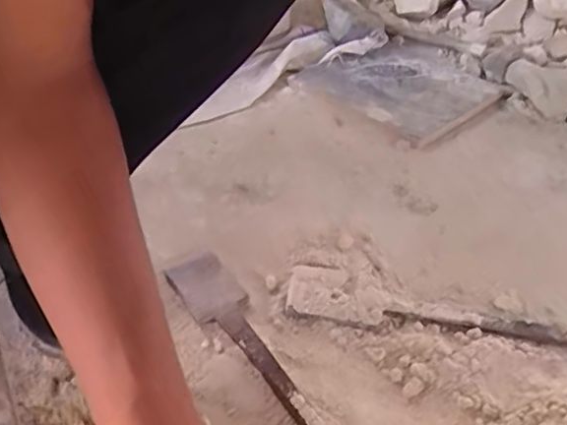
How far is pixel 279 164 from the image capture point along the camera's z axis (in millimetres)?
776

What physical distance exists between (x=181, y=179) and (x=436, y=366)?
0.369m

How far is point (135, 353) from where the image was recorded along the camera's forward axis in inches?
12.76

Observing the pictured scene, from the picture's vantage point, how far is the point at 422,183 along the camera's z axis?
762 mm

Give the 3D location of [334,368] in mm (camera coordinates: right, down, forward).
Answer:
(46, 143, 547)

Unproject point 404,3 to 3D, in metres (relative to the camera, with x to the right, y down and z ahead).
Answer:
(0.224, -0.389, 1.111)

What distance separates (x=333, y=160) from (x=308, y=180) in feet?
0.186

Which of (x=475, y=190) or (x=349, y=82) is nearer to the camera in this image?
(x=475, y=190)

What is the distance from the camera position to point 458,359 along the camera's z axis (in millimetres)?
545

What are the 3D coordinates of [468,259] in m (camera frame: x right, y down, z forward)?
(0.207, 0.052, 0.667)

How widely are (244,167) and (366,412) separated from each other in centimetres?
35.5

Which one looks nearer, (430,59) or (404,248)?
(404,248)

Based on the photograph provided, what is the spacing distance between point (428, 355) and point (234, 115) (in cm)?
43.7

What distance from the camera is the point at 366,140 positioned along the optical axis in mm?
828

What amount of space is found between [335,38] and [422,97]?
22.5 cm

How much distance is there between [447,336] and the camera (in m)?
0.569

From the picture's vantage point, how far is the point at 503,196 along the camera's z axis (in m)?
0.771

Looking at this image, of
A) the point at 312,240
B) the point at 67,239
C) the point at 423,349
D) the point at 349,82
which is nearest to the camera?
the point at 67,239

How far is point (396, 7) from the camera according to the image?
1.126 m

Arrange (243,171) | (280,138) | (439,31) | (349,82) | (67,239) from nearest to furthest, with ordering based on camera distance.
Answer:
(67,239) < (243,171) < (280,138) < (349,82) < (439,31)

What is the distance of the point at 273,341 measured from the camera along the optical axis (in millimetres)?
563

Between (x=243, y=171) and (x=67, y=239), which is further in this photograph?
(x=243, y=171)

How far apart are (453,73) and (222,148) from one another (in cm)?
43.6
